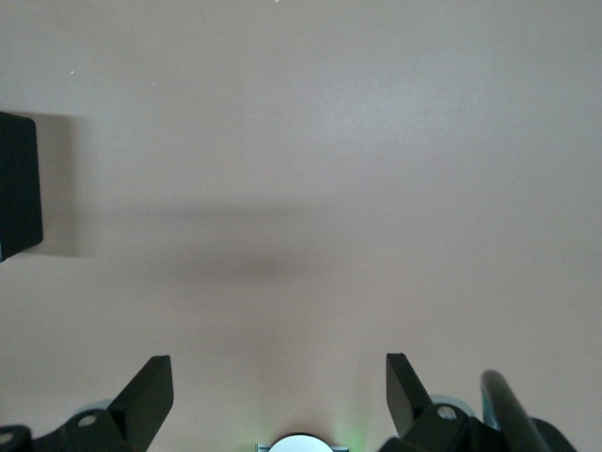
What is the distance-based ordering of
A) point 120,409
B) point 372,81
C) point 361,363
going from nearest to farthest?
point 120,409 < point 372,81 < point 361,363

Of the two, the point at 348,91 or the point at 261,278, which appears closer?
the point at 348,91

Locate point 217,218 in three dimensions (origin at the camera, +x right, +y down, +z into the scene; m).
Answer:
(-0.152, -0.015, 0.649)

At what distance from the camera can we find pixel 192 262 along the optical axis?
66.8cm

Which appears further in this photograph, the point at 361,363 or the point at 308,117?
the point at 361,363

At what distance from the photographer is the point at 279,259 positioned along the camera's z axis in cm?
65.7

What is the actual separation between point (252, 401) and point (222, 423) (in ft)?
0.272

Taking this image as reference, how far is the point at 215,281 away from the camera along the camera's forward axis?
2.208 feet

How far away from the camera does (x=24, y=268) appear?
27.12 inches

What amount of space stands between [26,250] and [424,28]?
31.63 inches

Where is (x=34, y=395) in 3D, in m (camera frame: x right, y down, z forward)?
(-0.556, 0.348, 0.746)

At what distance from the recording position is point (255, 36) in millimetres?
583

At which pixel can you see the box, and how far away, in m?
[18, 184], 0.591 m

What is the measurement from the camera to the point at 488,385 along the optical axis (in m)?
0.159

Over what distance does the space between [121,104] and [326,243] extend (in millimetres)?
425

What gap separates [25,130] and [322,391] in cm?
70.3

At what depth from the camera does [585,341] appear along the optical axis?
0.658m

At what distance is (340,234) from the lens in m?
0.642
